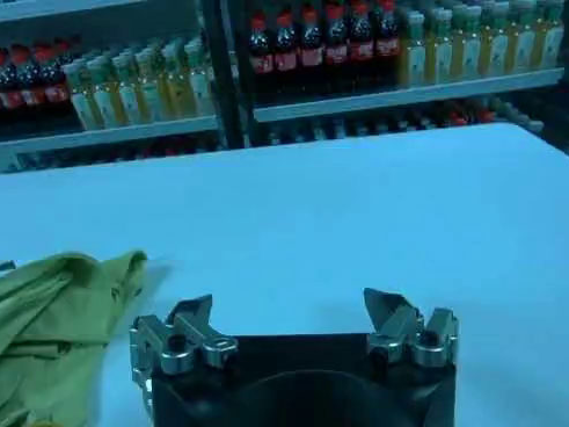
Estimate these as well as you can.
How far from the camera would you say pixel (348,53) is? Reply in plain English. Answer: Around 43.4in.
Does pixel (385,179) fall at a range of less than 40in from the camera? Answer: Yes.
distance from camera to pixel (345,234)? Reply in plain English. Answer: Somewhere near 16.5in.
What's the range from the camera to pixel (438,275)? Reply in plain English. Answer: The camera is 13.7in from pixel (438,275).
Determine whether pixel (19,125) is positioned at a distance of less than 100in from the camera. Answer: Yes.
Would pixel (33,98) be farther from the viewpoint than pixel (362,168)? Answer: Yes.
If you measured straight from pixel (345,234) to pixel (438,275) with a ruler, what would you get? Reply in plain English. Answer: It comes to 4.2in.
